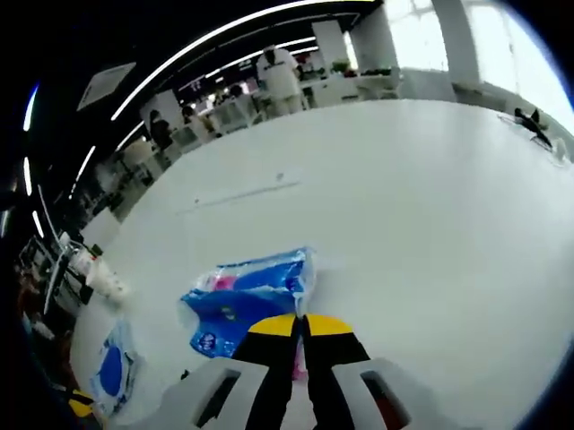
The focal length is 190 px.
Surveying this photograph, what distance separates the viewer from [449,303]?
11.6 centimetres

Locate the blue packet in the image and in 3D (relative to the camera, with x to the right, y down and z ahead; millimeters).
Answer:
(247, 296), at (-37, 55, 135)

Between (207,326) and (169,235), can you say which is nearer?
(207,326)

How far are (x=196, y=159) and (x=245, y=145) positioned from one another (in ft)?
0.862

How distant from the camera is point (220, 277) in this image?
164 mm

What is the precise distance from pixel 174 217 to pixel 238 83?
9.843 ft

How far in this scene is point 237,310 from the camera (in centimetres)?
14.2

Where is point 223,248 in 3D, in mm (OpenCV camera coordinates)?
(-99, 34, 248)

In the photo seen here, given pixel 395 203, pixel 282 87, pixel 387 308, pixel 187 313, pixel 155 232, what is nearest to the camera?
pixel 387 308

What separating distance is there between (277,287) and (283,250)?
3.50 inches

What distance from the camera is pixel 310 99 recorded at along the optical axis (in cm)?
239.3

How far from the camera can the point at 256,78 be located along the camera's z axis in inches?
89.14

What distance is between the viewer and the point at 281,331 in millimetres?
83

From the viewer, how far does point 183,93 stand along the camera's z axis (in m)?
2.306

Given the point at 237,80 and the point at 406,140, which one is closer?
the point at 406,140

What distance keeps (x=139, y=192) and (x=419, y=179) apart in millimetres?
4602

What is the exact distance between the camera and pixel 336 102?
240.6cm

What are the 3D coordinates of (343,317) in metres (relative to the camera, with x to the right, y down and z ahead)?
(0.040, 0.080, 0.144)
